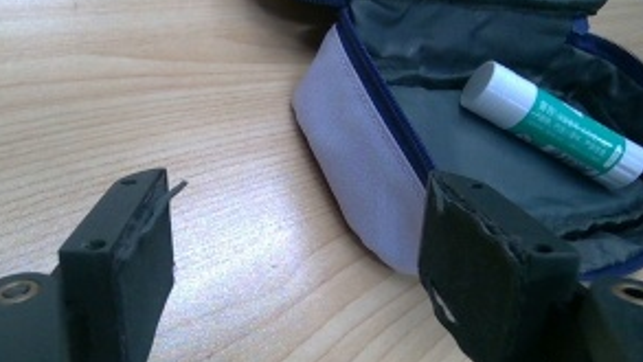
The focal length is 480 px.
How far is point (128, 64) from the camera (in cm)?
18.7
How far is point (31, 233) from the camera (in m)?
0.142
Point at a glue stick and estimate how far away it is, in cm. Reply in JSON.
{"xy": [501, 97], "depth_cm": 23.0}
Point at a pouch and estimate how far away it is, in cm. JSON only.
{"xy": [444, 9], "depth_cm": 23.7}
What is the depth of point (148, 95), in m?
0.183
